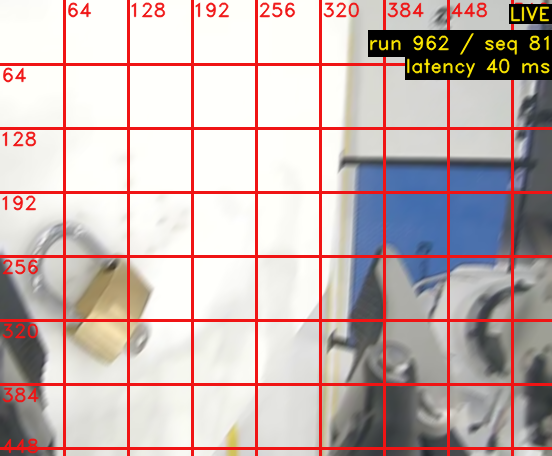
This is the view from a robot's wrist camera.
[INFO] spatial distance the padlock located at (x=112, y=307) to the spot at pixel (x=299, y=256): 0.35 meters
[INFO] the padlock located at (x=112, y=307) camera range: 0.19 meters
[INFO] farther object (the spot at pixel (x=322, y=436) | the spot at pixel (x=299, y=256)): the spot at pixel (x=322, y=436)
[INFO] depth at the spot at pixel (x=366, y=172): 3.07 meters
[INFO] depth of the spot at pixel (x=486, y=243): 2.90 meters
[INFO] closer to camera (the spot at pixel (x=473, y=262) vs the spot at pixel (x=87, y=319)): the spot at pixel (x=87, y=319)
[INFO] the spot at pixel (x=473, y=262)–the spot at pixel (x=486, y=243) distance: 0.15 meters
